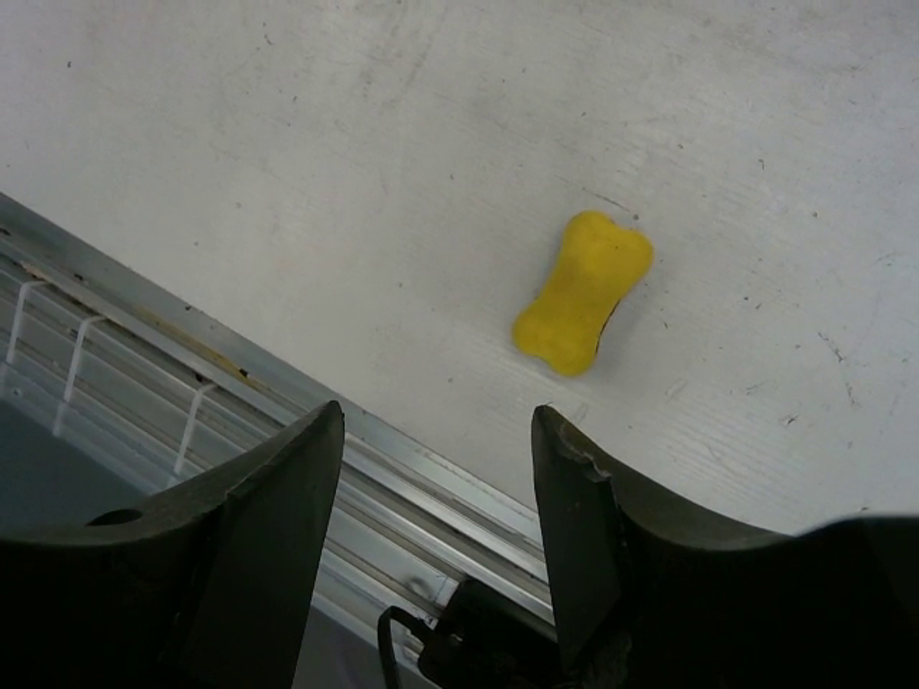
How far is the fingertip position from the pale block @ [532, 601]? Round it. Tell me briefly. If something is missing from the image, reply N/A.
N/A
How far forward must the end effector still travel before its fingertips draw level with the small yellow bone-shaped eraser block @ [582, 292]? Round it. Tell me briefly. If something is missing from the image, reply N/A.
Looks like 10 cm.
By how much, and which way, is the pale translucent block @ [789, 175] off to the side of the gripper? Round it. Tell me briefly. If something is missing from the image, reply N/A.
N/A
